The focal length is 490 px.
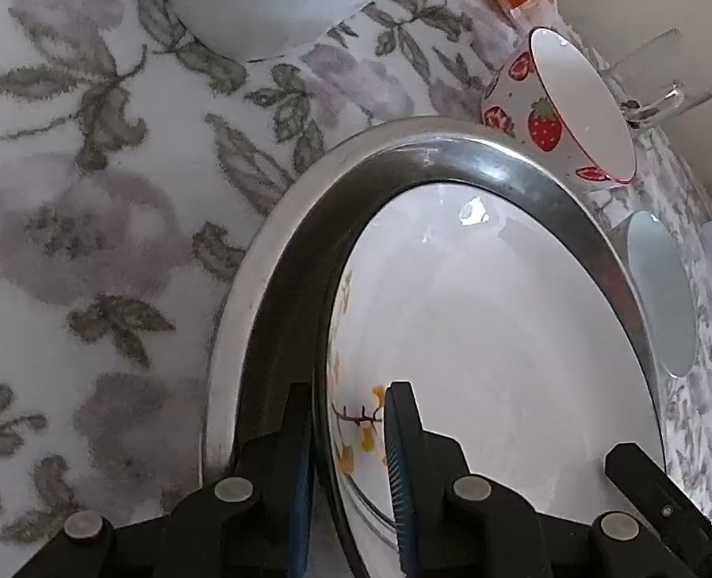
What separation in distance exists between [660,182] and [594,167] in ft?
1.02

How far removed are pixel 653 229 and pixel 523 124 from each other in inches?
5.28

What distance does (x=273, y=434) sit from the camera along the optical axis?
0.314ft

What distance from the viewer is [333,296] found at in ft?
0.39

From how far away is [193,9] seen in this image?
0.17 metres

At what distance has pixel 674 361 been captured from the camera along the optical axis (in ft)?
0.90

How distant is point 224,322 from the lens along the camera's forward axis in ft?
0.35

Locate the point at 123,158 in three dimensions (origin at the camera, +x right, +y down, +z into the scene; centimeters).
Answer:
(-8.6, -4.8, 16.1)

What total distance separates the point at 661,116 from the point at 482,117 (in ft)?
0.86

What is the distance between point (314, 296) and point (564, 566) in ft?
0.27

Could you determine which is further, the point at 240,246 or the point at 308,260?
the point at 240,246

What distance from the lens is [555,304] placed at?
7.54 inches

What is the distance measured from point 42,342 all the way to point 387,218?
116mm

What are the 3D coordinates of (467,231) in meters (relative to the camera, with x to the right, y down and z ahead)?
(0.040, -0.020, 0.170)

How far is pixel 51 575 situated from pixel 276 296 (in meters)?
0.08

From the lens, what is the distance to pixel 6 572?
0.10 metres

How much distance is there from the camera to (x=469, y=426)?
0.526 ft

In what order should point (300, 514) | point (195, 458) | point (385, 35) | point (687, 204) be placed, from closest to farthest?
point (300, 514), point (195, 458), point (385, 35), point (687, 204)

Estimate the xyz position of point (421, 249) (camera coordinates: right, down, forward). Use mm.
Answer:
(21, -13, 157)

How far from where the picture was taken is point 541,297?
0.621ft

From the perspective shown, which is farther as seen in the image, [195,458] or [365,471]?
[195,458]

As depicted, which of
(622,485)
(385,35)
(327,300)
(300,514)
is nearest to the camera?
(300,514)

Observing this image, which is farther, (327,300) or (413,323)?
(413,323)
